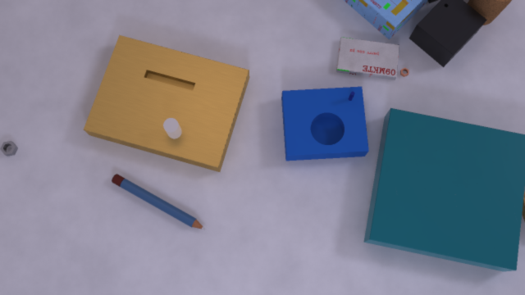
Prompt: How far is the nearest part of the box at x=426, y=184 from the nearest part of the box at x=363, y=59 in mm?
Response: 50

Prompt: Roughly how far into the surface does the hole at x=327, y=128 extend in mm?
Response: 19

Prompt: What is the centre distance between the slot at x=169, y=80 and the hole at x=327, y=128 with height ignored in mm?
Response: 200

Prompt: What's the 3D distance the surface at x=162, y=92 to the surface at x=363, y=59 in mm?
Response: 253

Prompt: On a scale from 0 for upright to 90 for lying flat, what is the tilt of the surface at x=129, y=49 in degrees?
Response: 90

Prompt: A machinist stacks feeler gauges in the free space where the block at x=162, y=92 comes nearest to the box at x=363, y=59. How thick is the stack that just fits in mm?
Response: 110

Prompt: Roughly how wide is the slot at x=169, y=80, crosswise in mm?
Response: 10

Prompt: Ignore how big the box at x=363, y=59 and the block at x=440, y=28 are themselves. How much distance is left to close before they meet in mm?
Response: 20

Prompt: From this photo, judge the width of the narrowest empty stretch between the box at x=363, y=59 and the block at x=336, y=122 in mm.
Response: 25

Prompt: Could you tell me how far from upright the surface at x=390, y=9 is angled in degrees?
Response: 90

